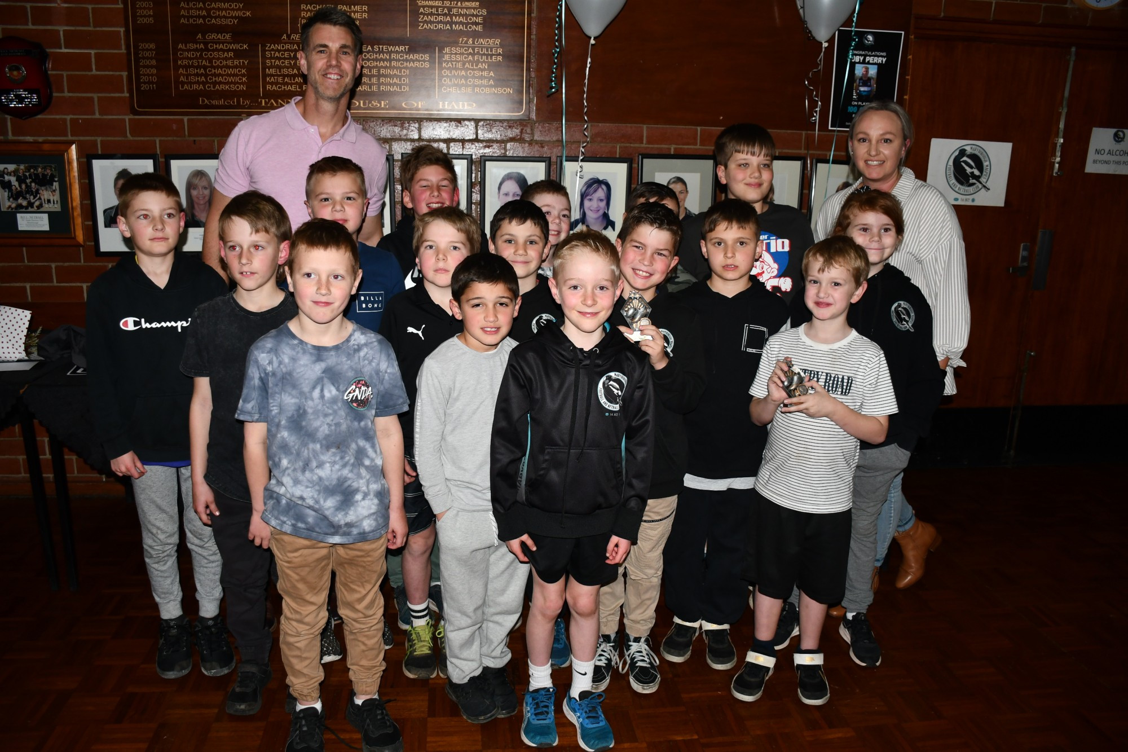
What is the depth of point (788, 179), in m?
4.422
